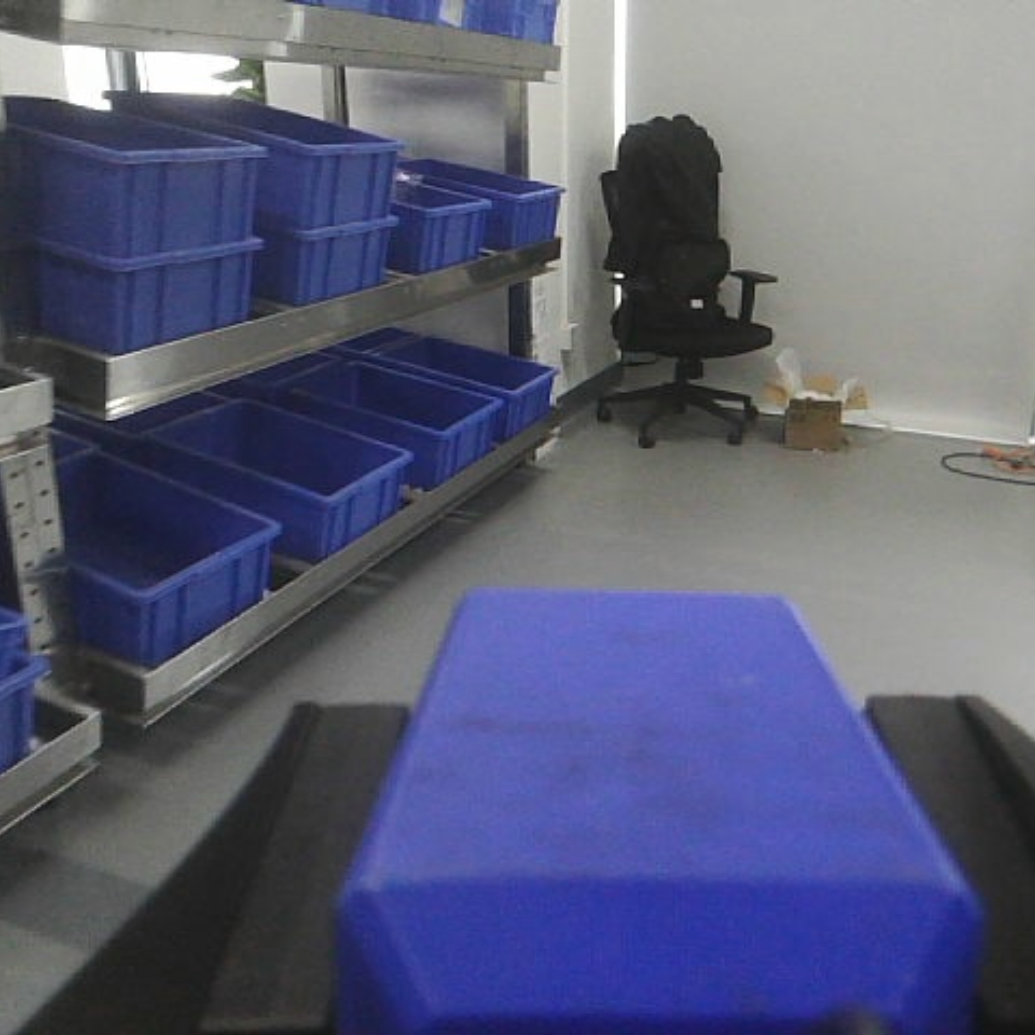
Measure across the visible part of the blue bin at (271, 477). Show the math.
Actual span ~ 49.2 cm
Edge pixels: (152, 438), (387, 516)
Span in pixels = sqrt((387 - 152)**2 + (516 - 438)**2) = 248 px
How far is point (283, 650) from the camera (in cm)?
222.2
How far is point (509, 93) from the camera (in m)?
3.050
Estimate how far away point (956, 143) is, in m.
3.541
